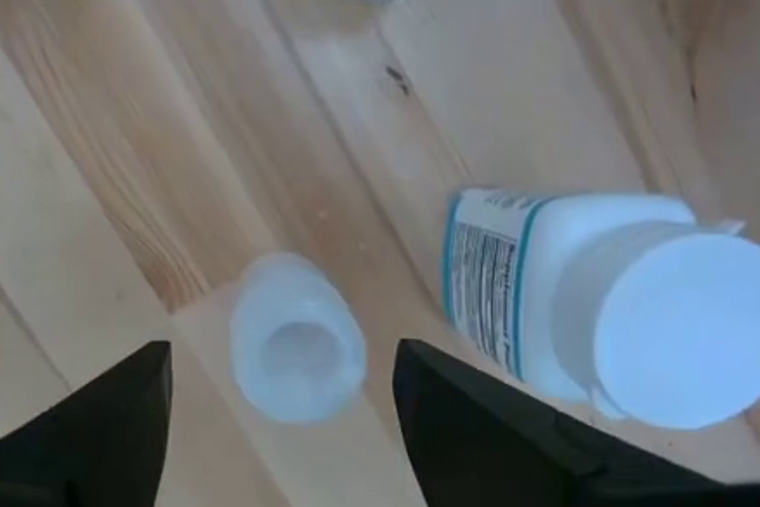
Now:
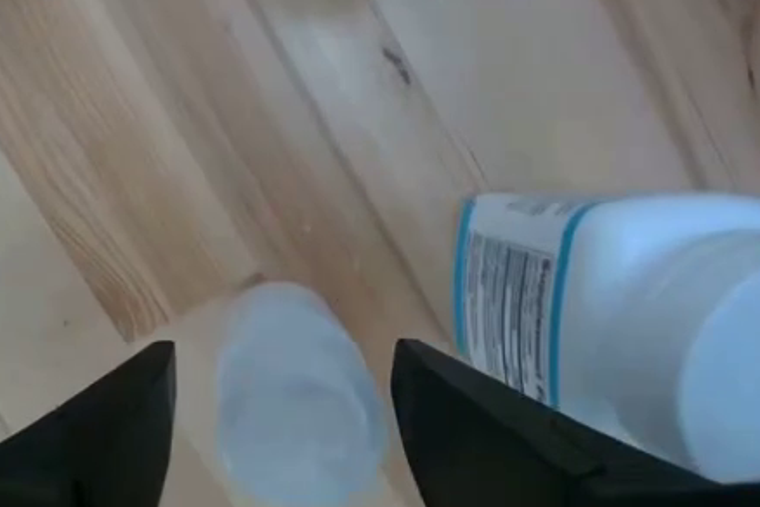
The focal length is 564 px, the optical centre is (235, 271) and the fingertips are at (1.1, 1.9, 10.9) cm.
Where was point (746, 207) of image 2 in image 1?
[662, 204]
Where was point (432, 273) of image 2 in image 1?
[425, 254]
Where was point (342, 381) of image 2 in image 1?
[330, 320]
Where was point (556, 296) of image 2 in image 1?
[518, 272]
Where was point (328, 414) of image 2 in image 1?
[321, 348]
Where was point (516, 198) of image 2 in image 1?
[492, 193]
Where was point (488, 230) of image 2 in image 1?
[470, 219]
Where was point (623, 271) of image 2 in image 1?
[568, 253]
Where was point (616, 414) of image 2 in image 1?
[560, 360]
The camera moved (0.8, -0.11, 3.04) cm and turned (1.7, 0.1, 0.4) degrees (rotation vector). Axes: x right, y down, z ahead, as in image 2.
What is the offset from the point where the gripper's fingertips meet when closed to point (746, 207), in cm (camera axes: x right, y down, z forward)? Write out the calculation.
Same point in image 1: (662, 204)
Lens distortion: small
With the camera's turn undone = (662, 204) rotated by (-1.7, -0.1, -0.4) degrees = (659, 218)
Parallax in x = 659 - 746 = -87 px
Pixels from centre = 659 - 235 = 424 px
Depth = (focal length * move right - pixels from centre * move ahead) / parallax = (564 * 0.8 - 424 * 3.04) / (-87) = (451.2 - 1288.96) / (-87) = -837.76 / (-87) = 9.6 cm
Right of the camera ~ 8.9 cm
Down from the camera ~ -1.1 cm
From the fingertips = (right, down, depth) - fingertips = (8.9, -1.1, 9.6) - (1.1, 1.9, 10.9) = (7.8, -3.0, -1.3) cm
Is that point where the fingertips would close? no
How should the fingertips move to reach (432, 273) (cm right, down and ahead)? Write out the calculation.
Same point in image 1: (425, 254)
Lens distortion: small
With the camera's turn undone = (425, 254) rotated by (-1.7, -0.1, -0.4) degrees = (424, 269)
Parallax in x = 424 - 432 = -8 px, too small to triangulate
Depth by eye ~ 15.8 cm
Right of the camera = (x - centre x) * depth / focal length = (432 - 235) * 15.8 / 564 = 5.5 cm
Down from the camera = (y - centre y) * depth / focal length = (273 - 271) * 15.8 / 564 = 0.1 cm
From the fingertips = (right, down, depth) - fingertips = (5.5, 0.1, 15.8) - (1.1, 1.9, 10.9) = (4.4, -1.8, 4.9) cm
Is that point where the fingertips would close? no
